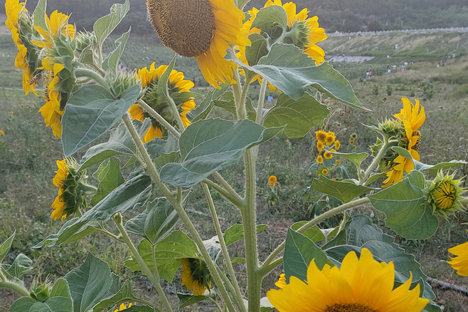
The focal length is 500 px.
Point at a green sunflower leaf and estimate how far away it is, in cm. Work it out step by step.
Position in the image: (300, 73)
Edge pixels: (230, 51), (364, 108)
Size in pixels = sqrt((364 - 230)^2 + (108 - 51)^2) = 146 px
Physical size: about 18.0 cm
Depth = focal length * physical size / size in pixels = 500 * 18.0 / 146 = 61.6 cm
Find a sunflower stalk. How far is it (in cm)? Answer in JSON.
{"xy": [181, 214], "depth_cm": 66.2}
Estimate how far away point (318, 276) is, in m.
0.516
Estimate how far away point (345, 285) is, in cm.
52.2
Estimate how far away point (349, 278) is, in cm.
52.3
